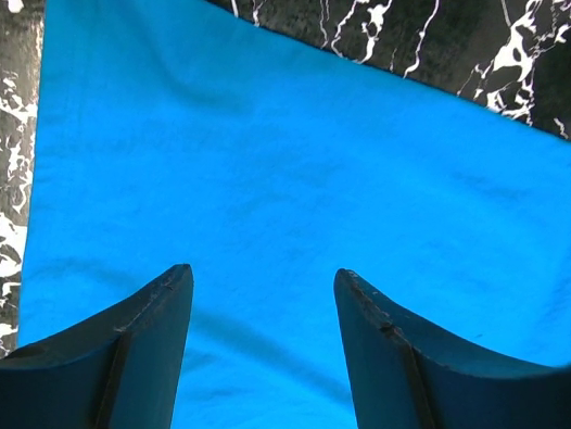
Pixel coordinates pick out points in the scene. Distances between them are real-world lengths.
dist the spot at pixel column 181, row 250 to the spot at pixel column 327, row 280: 11cm
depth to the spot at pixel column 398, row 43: 23cm
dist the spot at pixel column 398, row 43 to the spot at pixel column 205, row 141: 12cm
